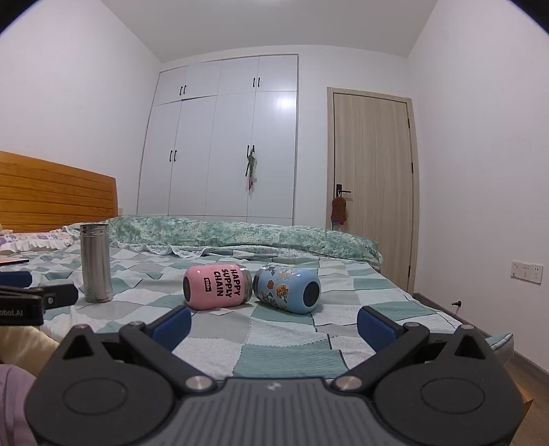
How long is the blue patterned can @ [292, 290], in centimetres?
12.8
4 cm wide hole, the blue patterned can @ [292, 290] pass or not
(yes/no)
No.
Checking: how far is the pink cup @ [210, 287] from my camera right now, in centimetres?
41.8
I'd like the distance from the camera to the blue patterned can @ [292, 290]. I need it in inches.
16.6
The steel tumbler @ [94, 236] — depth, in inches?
14.9
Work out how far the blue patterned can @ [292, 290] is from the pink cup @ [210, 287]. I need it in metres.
0.138
